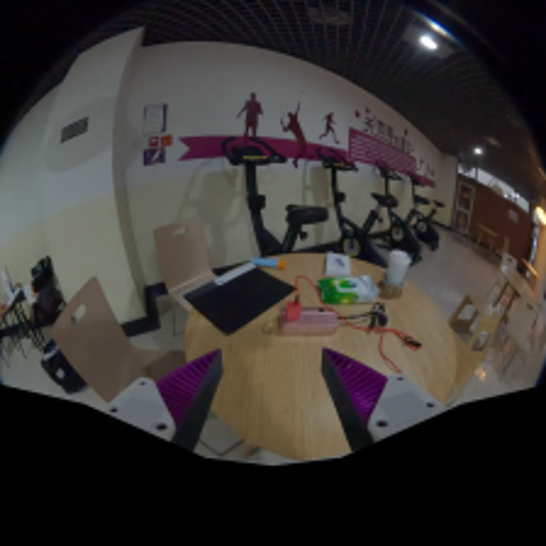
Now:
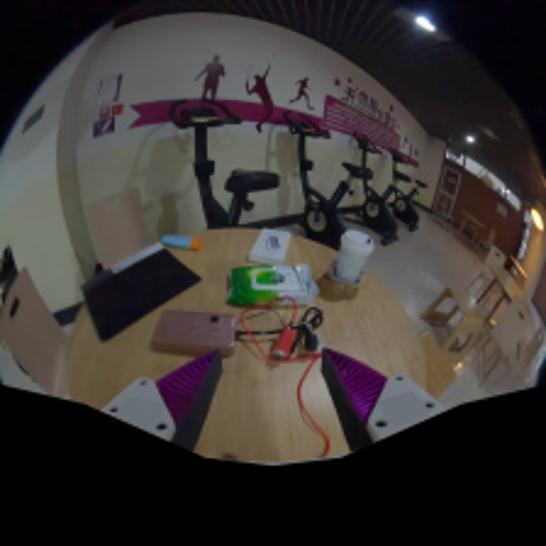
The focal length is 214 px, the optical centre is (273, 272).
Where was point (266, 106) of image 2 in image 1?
[300, 142]
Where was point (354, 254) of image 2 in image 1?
[399, 265]
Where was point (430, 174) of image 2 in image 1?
[446, 192]
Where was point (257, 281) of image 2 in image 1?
[340, 286]
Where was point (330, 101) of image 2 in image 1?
[353, 133]
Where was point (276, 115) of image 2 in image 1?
[309, 151]
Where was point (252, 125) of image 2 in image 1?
[289, 161]
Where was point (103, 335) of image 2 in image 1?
[226, 330]
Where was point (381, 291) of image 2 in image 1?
[417, 292]
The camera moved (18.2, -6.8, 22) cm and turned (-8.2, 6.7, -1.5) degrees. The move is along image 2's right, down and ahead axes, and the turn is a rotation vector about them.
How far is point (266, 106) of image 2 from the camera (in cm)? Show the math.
In image 1: (300, 142)
Lens distortion: too large to triangulate
Estimated depth ≈ 167.4 cm
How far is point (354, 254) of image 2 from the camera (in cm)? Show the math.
In image 1: (399, 265)
Lens distortion: too large to triangulate
Estimated depth ≈ 50.4 cm
